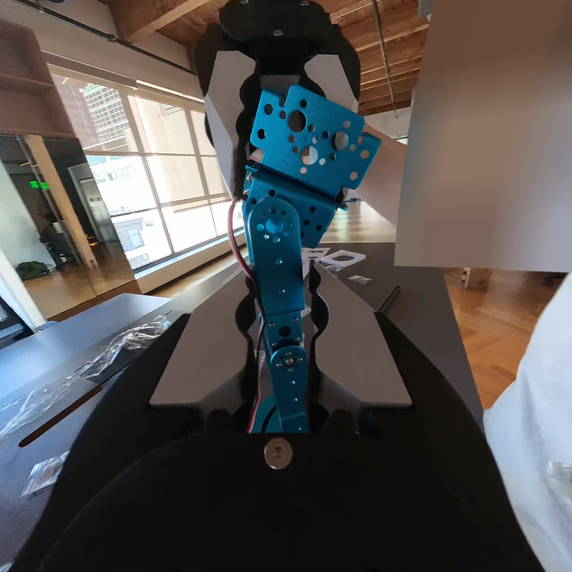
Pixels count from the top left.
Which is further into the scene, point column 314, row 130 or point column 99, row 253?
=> point column 99, row 253
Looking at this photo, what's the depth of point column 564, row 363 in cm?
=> about 21.0 centimeters
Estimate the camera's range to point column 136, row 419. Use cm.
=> about 6.0 centimeters
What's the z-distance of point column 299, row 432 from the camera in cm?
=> about 17.0 centimeters
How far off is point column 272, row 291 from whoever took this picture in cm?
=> about 12.5 centimeters
